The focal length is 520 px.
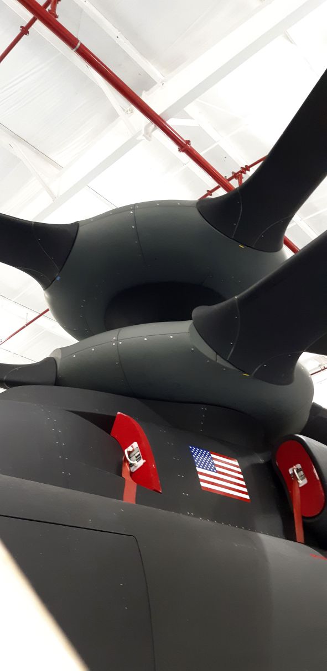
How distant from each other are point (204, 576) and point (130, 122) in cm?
723

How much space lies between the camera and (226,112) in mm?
8266

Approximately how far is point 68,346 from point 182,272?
0.72 m

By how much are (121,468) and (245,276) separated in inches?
49.9

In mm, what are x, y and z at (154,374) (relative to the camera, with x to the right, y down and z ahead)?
(-42, 187, 2490)

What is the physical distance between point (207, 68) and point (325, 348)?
514cm

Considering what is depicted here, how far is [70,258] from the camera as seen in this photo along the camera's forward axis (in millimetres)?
2795

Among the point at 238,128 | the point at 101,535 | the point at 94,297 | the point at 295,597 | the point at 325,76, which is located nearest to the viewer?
the point at 101,535

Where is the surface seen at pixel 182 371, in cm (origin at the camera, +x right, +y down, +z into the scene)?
(9, 17, 247)

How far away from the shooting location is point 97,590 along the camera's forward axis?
117cm

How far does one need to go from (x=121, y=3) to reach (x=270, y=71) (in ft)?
7.59

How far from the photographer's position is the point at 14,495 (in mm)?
1244

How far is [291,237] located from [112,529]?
10.2 metres

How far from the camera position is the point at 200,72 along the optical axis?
266 inches

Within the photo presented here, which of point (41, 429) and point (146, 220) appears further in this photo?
point (146, 220)

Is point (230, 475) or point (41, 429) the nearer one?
point (41, 429)

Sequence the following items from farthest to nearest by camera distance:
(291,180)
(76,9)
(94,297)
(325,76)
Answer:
(76,9), (94,297), (291,180), (325,76)

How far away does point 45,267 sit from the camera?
281 cm

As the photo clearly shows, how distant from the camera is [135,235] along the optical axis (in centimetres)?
272

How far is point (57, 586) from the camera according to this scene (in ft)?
3.61

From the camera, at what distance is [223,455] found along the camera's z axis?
243cm

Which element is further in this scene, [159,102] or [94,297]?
[159,102]

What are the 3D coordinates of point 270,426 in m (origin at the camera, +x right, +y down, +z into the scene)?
(0.56, 0.47, 2.72)
